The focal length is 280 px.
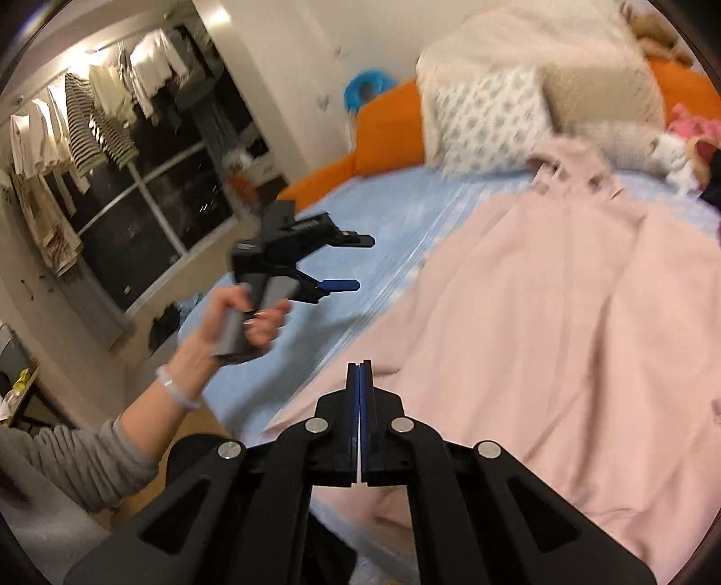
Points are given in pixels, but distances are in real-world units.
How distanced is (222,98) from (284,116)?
1672mm

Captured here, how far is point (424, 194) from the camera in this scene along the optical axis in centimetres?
86.0

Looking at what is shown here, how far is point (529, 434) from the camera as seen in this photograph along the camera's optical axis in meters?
0.209

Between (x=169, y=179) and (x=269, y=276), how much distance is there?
2768 mm

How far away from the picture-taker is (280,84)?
119.2 cm

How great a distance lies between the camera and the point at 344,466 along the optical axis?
0.070m

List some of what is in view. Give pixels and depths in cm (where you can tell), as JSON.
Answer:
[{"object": "rail", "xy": [54, 78]}, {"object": "cream blanket", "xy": [517, 40]}, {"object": "patterned pillow", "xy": [490, 119], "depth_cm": 64.9}, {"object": "pink shirt", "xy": [540, 315], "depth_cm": 29.9}, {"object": "grey sleeve", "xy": [81, 463]}, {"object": "pale bracelet", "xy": [178, 389]}]

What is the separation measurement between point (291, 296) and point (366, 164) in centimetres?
110.8

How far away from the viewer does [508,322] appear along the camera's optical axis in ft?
1.036

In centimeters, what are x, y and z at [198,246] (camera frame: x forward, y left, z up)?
(242.2, 165.1, 53.1)

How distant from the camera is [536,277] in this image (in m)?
0.347

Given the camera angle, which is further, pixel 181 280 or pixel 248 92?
pixel 181 280

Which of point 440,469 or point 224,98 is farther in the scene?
point 224,98

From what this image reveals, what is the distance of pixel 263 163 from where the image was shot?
1.756m

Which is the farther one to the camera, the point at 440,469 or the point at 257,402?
the point at 257,402

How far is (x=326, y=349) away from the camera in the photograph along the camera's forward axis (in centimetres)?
46.7

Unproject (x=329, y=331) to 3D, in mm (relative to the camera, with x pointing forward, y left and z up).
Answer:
(503, 57, -60)

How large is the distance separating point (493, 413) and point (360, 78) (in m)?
1.678
